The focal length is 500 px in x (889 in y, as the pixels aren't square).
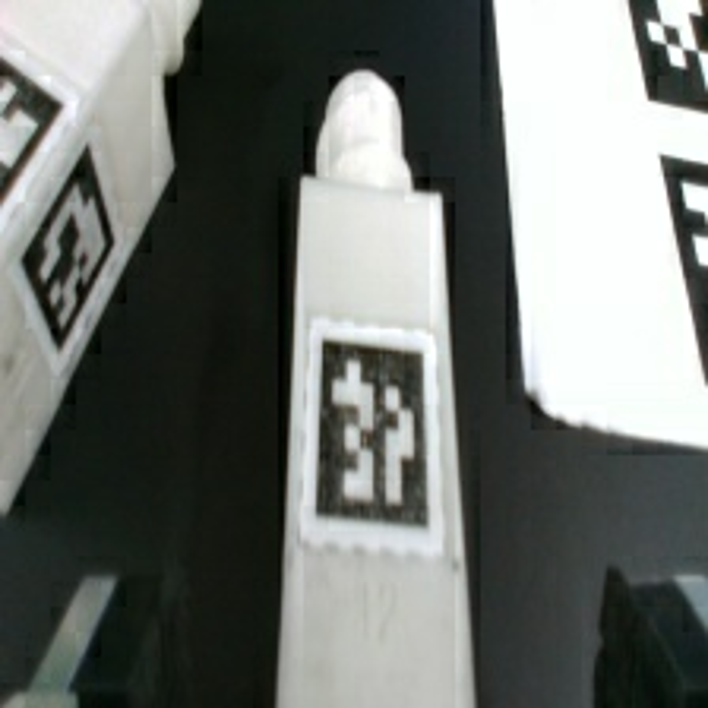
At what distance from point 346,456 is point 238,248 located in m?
0.06

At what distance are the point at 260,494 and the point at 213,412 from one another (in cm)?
1.7

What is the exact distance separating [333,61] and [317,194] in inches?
2.44

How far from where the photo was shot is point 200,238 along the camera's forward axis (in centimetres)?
13.3

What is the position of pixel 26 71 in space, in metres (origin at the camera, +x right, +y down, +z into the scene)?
(-0.069, -0.033, 0.104)

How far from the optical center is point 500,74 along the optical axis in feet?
0.54

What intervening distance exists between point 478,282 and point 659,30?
0.10m

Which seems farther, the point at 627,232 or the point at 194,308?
the point at 627,232

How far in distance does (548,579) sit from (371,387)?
0.178ft

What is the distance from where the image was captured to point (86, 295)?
0.12 m

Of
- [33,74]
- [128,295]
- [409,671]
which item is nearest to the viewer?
[409,671]

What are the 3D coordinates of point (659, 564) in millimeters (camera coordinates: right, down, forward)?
(72, 29, 120)

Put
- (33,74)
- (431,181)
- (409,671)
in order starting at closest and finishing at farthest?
1. (409,671)
2. (33,74)
3. (431,181)

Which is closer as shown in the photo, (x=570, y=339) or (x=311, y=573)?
(x=311, y=573)

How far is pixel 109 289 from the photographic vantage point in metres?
0.12

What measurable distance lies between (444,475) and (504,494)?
3.9 centimetres

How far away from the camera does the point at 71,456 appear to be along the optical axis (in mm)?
112

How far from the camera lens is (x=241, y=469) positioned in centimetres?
11.5

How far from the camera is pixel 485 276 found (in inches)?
5.47

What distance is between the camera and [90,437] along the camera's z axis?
0.11m

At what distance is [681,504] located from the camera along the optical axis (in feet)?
0.41

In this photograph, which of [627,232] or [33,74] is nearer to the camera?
[33,74]

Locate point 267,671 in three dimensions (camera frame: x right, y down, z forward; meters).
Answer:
(-0.019, 0.037, 0.103)
